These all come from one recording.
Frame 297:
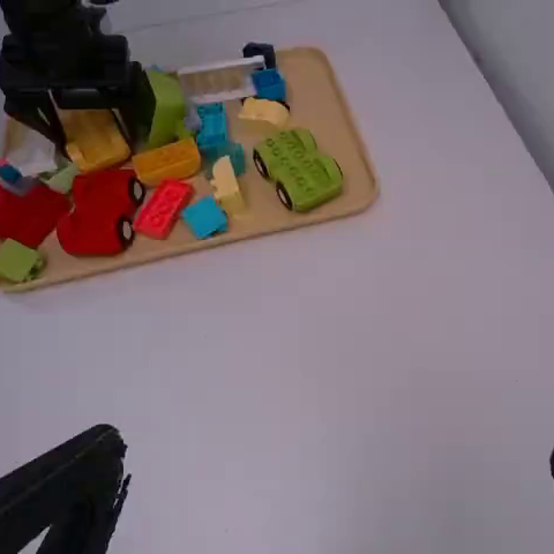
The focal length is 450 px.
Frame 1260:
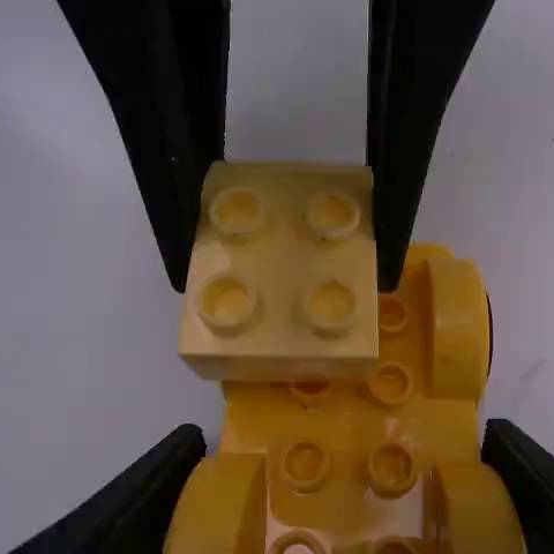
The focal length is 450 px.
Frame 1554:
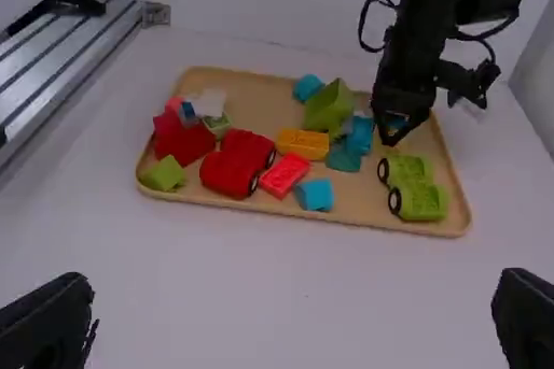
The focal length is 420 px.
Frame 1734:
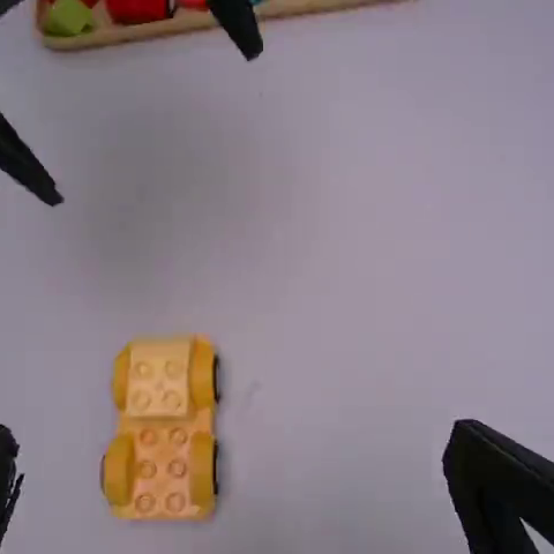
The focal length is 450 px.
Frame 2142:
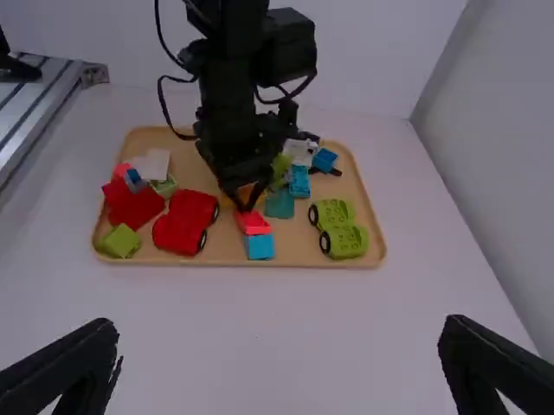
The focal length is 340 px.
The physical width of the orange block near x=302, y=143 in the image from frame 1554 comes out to 3.6 cm.
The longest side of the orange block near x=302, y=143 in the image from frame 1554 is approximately 6.1 cm.
